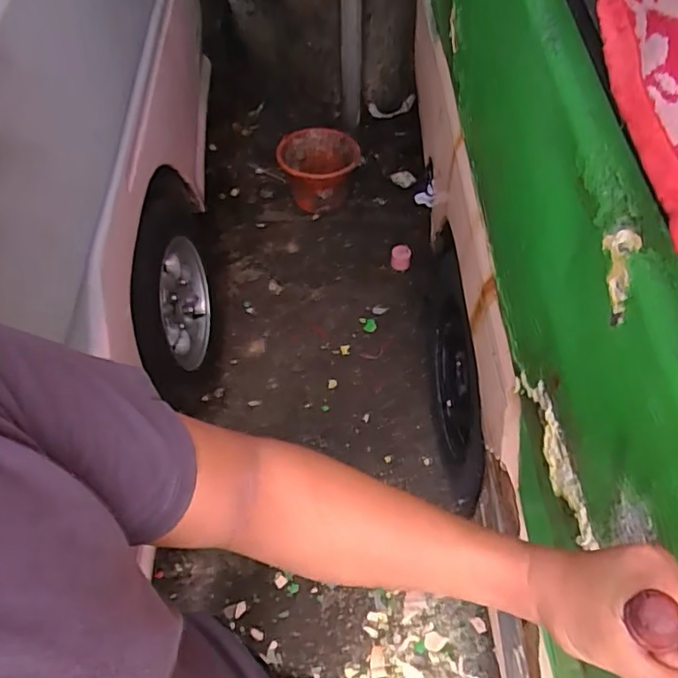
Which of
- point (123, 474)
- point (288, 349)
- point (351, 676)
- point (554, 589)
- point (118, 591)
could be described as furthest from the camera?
point (288, 349)

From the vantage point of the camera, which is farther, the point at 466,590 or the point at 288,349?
the point at 288,349

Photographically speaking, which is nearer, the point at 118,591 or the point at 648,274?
the point at 118,591

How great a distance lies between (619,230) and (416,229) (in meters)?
1.340

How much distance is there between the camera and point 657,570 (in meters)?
0.306

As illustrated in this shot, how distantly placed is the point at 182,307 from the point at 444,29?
84.6 centimetres

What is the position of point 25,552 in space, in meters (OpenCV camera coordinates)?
(-0.113, 0.077, 0.203)

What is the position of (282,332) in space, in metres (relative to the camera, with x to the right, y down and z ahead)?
(-0.163, -0.019, 1.592)

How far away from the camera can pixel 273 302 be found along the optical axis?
1655 millimetres

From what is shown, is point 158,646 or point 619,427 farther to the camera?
point 619,427

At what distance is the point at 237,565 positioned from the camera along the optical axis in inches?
50.57

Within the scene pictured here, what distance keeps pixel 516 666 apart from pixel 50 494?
748mm

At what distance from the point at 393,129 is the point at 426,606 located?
147.8cm

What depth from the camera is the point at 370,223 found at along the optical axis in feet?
5.805

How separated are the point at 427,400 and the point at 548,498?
2.668ft

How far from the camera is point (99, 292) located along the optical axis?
1245 mm

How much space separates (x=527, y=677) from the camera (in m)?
0.727

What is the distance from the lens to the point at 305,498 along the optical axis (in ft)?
1.254

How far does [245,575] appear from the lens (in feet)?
4.192

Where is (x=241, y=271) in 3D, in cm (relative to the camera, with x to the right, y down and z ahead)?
(-30.3, -21.0, 171.5)

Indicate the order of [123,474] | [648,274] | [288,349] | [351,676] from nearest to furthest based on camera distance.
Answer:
[123,474]
[648,274]
[351,676]
[288,349]

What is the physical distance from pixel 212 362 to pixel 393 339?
0.512 m

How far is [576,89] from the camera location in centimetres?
51.3
